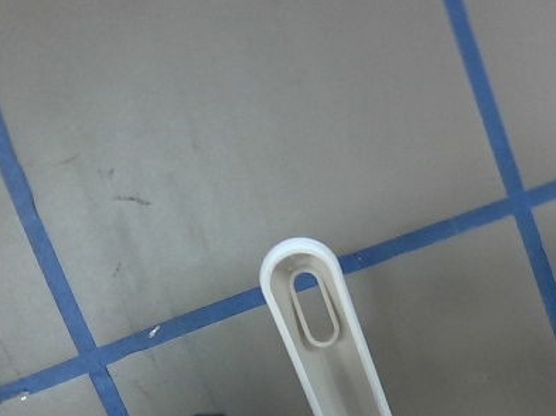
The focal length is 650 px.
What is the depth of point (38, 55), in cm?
34.1
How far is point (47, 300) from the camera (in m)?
0.34
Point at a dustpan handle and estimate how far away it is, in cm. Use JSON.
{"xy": [334, 365], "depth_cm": 35.2}
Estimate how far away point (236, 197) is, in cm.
34.7
